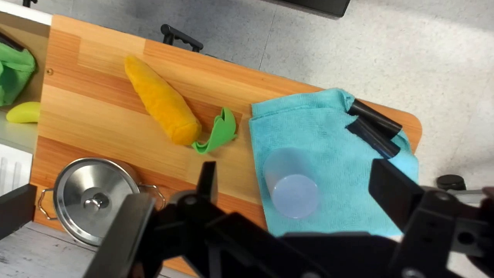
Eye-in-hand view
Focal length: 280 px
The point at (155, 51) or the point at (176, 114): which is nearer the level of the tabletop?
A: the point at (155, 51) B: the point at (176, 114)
A
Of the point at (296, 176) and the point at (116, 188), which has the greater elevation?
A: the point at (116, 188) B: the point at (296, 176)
B
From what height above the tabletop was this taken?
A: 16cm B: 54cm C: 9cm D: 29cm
D
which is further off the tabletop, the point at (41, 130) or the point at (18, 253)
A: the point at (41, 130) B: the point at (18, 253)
B
